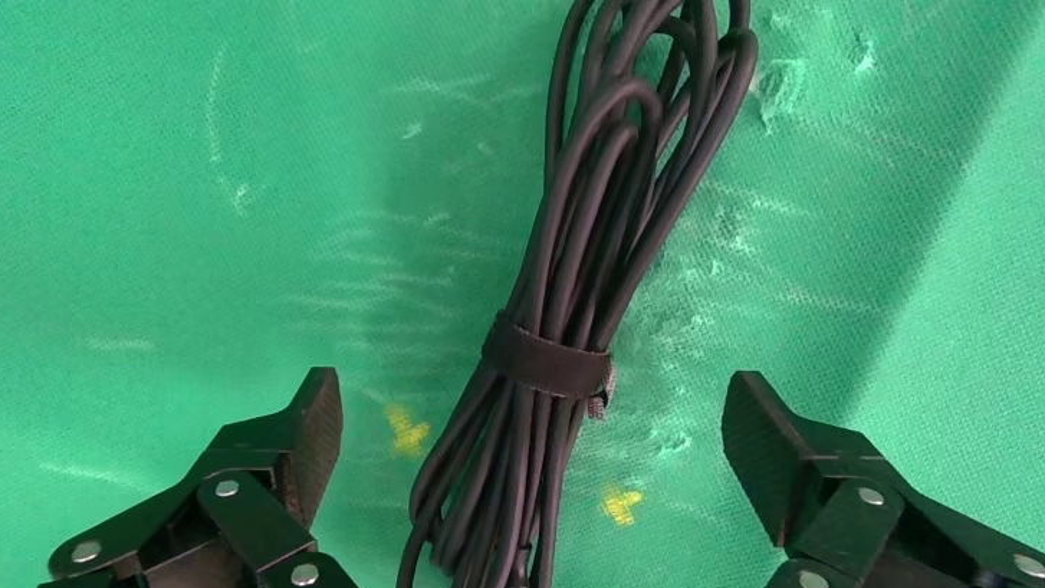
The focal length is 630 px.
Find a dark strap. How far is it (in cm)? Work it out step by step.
Pixel: (546, 358)
Edge pixels: (488, 338), (605, 384)
Size in the image = √((605 - 488)² + (384 - 338)²) = 126 px
Physical size ≈ 2.9 cm
Depth = focal length × physical size / size in the image = 630 × 2.9 / 126 = 14.5 cm
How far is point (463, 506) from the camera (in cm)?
15.3
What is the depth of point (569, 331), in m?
0.143
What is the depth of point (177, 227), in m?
0.166
